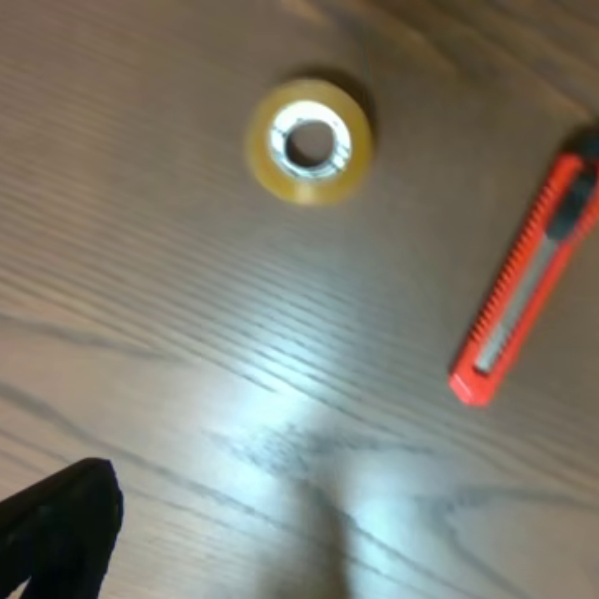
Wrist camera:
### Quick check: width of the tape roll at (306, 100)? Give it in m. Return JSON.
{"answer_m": 0.057}

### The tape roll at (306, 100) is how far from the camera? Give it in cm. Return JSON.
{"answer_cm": 23.9}

